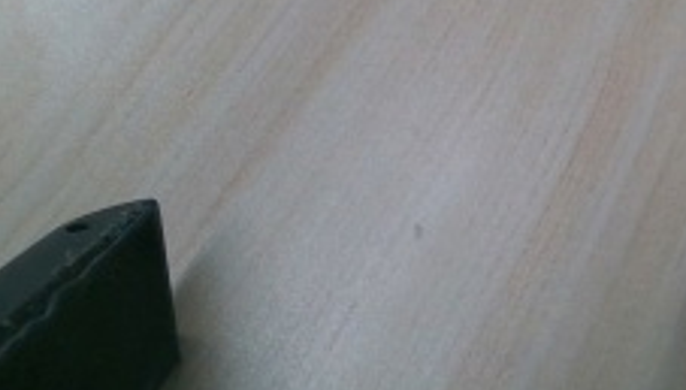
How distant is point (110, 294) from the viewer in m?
0.076

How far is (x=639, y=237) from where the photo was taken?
10.0cm

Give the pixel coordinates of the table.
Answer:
[463, 46]

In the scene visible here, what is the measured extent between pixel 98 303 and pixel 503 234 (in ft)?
0.195

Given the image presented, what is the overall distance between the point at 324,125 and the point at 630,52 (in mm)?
58

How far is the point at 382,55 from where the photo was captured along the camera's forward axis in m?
0.120

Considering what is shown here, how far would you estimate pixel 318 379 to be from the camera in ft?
0.317

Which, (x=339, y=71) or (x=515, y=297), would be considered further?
(x=339, y=71)

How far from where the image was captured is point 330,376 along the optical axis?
9.6 centimetres

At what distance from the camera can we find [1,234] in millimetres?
113

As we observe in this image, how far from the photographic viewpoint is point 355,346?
0.321ft

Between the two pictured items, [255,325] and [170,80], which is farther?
[170,80]

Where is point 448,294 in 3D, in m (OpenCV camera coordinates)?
(0.016, 0.015, 0.100)

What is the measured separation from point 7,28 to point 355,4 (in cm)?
6.6

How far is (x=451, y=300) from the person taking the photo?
99 millimetres

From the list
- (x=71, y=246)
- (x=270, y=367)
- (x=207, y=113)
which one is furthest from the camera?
(x=207, y=113)

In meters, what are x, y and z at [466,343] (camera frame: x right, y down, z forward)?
(0.019, 0.022, 0.096)

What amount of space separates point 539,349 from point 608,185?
1.19 inches
